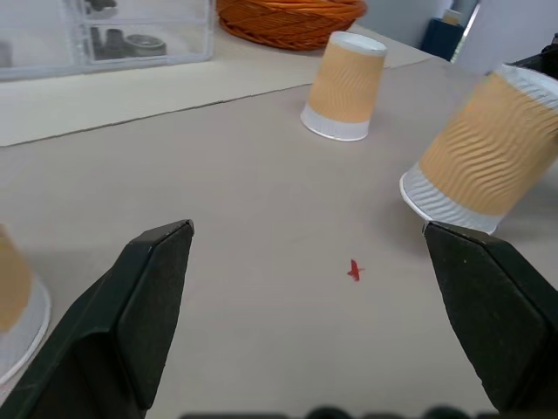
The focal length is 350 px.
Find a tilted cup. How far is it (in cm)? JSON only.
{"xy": [488, 154], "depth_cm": 19.1}
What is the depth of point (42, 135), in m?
0.262
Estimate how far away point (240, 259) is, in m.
0.201
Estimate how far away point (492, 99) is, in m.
0.188
